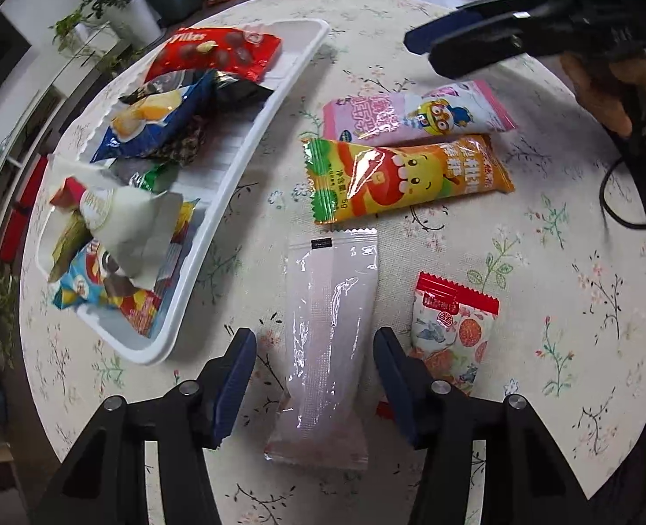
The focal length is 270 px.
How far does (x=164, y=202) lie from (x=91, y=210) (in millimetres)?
38

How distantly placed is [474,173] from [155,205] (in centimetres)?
15.1

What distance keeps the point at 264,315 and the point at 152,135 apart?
12.0 centimetres

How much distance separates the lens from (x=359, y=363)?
4.62 inches

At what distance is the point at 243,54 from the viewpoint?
159mm

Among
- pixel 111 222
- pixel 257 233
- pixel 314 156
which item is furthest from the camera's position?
pixel 257 233

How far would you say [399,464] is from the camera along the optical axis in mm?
104

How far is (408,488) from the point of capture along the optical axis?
0.324 feet

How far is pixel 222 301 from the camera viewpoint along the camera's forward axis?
0.136 m

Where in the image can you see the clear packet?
(326, 336)

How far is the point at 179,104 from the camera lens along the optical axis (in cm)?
12.0

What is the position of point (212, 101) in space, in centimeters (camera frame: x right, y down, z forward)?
(-7.0, -10.4, 14.2)

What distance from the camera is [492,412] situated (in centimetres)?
6.3

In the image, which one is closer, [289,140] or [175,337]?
[175,337]

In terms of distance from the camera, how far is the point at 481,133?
0.126 metres

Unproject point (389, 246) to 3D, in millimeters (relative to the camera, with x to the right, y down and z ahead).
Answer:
(33, -8, 132)

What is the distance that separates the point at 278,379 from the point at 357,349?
0.042 meters

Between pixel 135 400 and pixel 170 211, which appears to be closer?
pixel 170 211
